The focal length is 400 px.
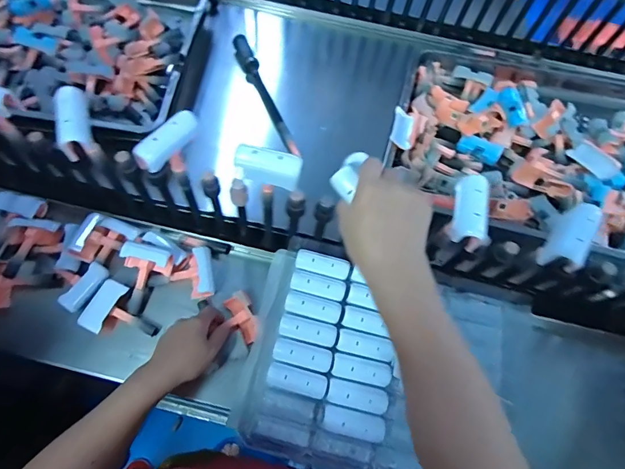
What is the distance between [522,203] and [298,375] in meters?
0.441

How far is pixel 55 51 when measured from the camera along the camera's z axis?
2.372 feet

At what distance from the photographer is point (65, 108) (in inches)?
17.04

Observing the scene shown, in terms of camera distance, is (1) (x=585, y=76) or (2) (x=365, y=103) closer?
(1) (x=585, y=76)

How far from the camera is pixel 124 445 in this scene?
16.93 inches

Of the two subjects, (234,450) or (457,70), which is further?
(457,70)

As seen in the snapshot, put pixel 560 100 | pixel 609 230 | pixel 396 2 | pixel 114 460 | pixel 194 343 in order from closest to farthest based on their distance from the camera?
pixel 114 460 → pixel 194 343 → pixel 609 230 → pixel 560 100 → pixel 396 2

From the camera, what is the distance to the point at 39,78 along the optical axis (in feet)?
2.319

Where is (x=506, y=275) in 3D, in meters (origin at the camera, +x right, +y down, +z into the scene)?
(0.266, 0.056, 0.569)

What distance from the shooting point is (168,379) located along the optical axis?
460 millimetres

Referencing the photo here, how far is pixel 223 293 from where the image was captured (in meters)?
0.630

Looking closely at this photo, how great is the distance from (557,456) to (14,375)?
92.8 centimetres

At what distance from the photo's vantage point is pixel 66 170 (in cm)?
56.9

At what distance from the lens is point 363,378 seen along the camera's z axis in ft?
1.688

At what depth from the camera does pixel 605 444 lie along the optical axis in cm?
62.2

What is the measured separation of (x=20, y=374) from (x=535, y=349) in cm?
91.4

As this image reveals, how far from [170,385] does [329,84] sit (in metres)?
0.857

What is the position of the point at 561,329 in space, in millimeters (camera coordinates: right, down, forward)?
(411, 158, 688)

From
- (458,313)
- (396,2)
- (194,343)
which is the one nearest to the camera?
(194,343)

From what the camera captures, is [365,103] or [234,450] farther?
[365,103]

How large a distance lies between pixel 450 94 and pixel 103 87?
0.653m

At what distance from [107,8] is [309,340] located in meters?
0.796

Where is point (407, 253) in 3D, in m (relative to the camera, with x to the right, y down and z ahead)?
(0.086, 0.017, 0.372)
